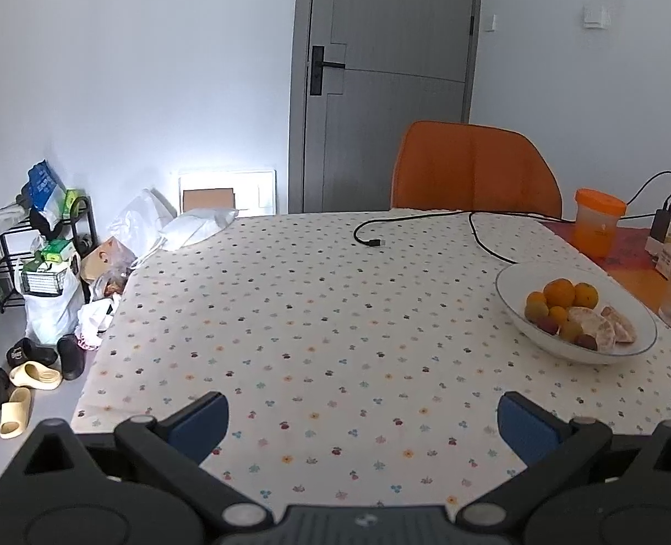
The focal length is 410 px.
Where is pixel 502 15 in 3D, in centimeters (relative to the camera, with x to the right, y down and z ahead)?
(72.2, -118.3, 147.3)

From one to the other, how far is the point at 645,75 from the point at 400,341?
3.717 ft

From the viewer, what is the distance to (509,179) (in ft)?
3.23

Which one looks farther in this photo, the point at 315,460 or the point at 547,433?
the point at 315,460

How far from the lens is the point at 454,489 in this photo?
0.24 m

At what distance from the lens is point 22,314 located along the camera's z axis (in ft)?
5.40

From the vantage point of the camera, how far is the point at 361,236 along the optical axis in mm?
647

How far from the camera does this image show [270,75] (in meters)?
1.67

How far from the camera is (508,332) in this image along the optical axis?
418 mm

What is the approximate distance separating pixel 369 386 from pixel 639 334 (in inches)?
12.71

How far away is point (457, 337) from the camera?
0.41 m

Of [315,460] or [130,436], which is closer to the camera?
[130,436]

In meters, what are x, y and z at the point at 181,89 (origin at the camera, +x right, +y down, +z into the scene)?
(-0.698, -0.822, 1.614)

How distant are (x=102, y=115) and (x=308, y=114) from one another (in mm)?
978

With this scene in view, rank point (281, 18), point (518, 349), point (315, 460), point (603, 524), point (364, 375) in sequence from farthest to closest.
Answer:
point (281, 18) > point (518, 349) > point (364, 375) > point (315, 460) > point (603, 524)

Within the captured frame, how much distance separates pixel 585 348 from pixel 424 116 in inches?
68.29

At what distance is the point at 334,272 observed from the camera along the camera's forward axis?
0.53 metres

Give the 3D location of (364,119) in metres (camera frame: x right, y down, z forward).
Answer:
(0.128, -0.717, 1.826)

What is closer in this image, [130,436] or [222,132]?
[130,436]

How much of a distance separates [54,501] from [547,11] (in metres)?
1.76

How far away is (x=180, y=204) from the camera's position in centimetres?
181.2

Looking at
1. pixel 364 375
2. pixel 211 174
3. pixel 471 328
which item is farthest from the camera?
pixel 211 174

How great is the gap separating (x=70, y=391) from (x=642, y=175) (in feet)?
6.83
